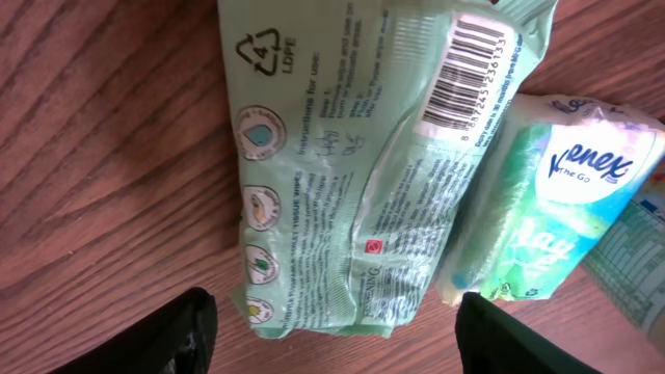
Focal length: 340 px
Q: Tell me whether the teal packet at pixel x=576, y=151 is above or below the gripper axis in the wrist view, and how far. Answer in cm. Format: JSON Count down as positive.
A: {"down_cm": -4.1}
Q: I need to line up with the teal packet at pixel x=576, y=151. How far sideways (cm)? Format: JSON Count right as positive.
A: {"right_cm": 6.7}
Q: I'd like the distance from the camera to the teal packet at pixel x=576, y=151. Answer in cm. Format: JSON
A: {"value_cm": 9.1}
